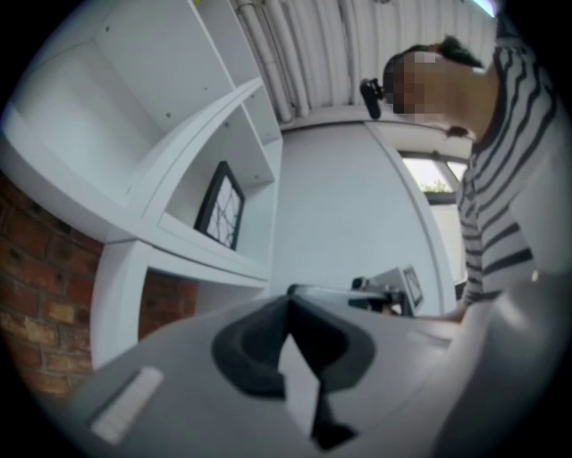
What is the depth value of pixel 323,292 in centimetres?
11.1
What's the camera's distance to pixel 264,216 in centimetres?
39.3
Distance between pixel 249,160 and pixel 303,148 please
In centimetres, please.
103.1
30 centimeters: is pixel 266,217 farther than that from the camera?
Yep.
